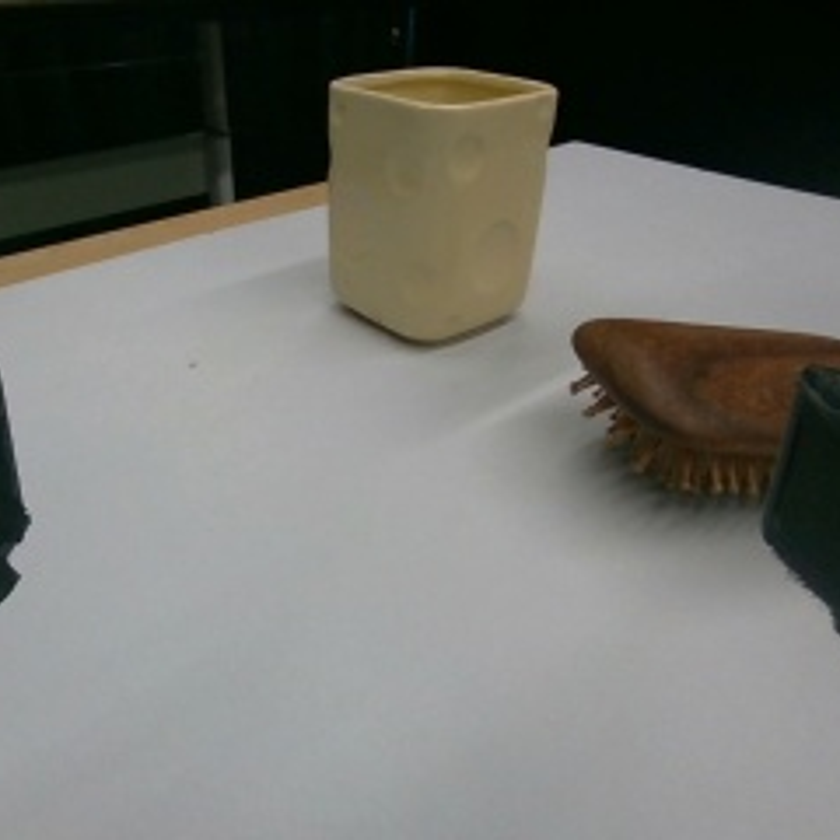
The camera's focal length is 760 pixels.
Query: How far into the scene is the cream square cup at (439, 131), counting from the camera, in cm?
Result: Its depth is about 30.3 centimetres.
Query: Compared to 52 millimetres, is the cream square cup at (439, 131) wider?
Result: yes
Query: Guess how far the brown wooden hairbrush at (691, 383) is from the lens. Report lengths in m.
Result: 0.256 metres, roughly.
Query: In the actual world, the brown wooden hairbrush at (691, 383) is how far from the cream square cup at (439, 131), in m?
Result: It's about 0.138 metres.
